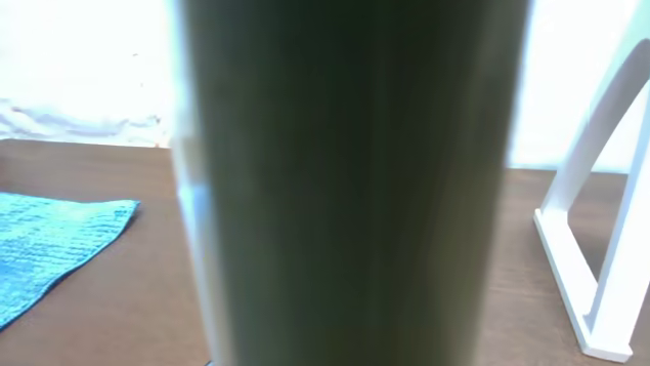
range the surface at 25,256 to the cloth near 49,245 (cm): 2
estimated depth of the surface at 637,195 (cm): 20
the surface at 34,231 z-depth (cm): 40
the stand near 623,271 ↔ the surface at 555,114 distance (cm): 30
the surface at 149,21 / the surface at 553,266 distance (cm): 61
